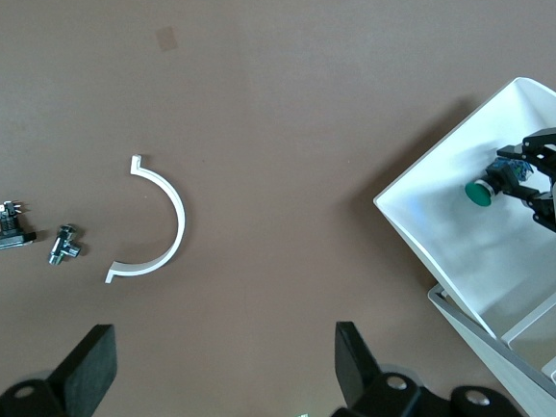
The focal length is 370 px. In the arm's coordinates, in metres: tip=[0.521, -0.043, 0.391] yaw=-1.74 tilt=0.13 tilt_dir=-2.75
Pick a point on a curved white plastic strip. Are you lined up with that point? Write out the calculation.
Curved white plastic strip: at (181, 216)
Where the gripper would land: (225, 179)
Offset right in the picture ≈ -0.067 m
Offset up in the picture ≈ -0.050 m
Picture right, in the arm's axes = (cos(yaw), sin(yaw)) = (cos(-1.74), sin(-1.74)) = (-0.168, -0.986)
Picture up, in the arm's axes = (-sin(yaw), cos(yaw)) = (0.986, -0.168)
Move = offset right × picture right + offset up × picture up = -0.067 × (-0.168, -0.986) + (-0.050) × (0.986, -0.168) = (-0.038, 0.074) m
Goal = tip + move = (0.521, -0.043) + (-0.038, 0.074) = (0.483, 0.031) m
Distance to move = √((-0.038)² + 0.074²) = 0.083 m
Lined up (within 0.02 m)? 0.083 ≥ 0.02, so no
